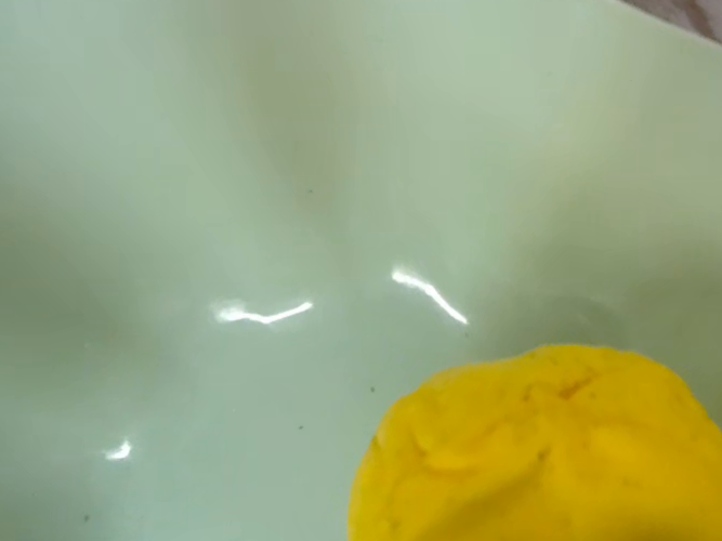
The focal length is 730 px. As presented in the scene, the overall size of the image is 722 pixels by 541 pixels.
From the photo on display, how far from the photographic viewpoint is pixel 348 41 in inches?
5.01

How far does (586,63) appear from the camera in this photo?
0.365ft

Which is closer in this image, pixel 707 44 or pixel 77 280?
pixel 707 44

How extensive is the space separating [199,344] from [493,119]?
8.3cm

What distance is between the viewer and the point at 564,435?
0.272 ft

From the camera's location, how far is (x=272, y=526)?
0.17m

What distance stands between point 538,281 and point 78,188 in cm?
8.7

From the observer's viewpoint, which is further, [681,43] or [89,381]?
[89,381]

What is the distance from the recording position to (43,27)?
12.8 centimetres

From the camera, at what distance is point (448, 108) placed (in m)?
0.13

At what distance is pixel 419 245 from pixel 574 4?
2.48 inches

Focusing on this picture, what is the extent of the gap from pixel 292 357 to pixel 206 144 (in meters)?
0.05

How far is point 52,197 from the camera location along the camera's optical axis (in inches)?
5.91

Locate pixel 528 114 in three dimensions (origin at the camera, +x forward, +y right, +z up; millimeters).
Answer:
(123, 29, 26)

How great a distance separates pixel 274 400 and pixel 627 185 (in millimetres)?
91

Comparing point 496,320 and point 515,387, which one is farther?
point 496,320

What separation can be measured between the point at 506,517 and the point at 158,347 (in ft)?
0.36

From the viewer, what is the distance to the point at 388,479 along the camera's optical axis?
0.300 feet

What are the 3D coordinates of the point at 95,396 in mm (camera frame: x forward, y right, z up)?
(173, -51, -23)

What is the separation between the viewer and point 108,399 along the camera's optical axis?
0.17m

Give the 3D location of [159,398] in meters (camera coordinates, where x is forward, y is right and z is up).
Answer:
(0.176, -0.040, -0.024)
